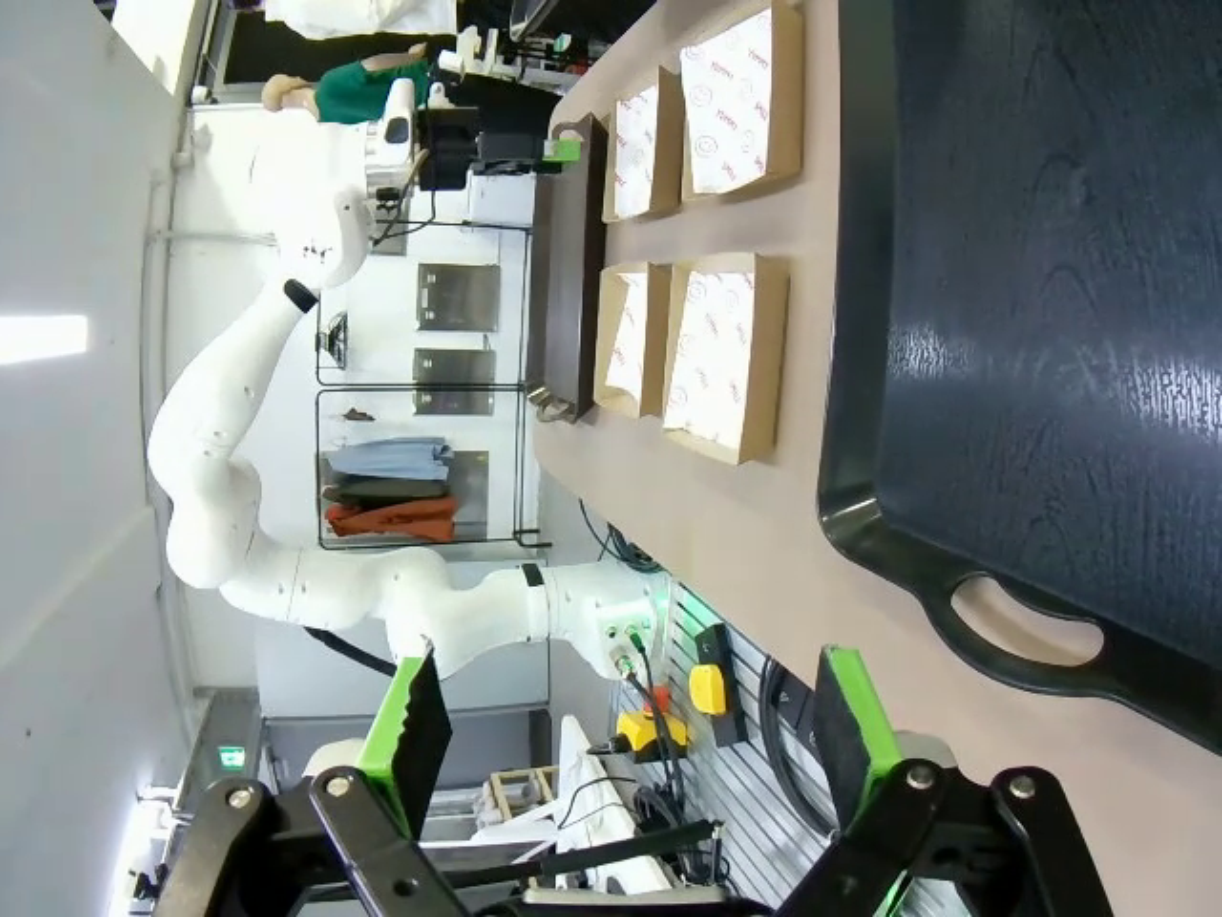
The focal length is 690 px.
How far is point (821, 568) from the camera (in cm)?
41.5
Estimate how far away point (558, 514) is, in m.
4.070
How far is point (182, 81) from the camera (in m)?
3.049
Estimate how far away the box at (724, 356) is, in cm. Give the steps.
Real size ≈ 14.9 cm
Edge pixels: (717, 458), (732, 252)
Apparent size = sqrt((732 - 717)^2 + (458 - 252)^2) = 207 px
Distance from the camera = focal length * real size / apparent size = 690 * 14.9 / 207 = 49.7 cm
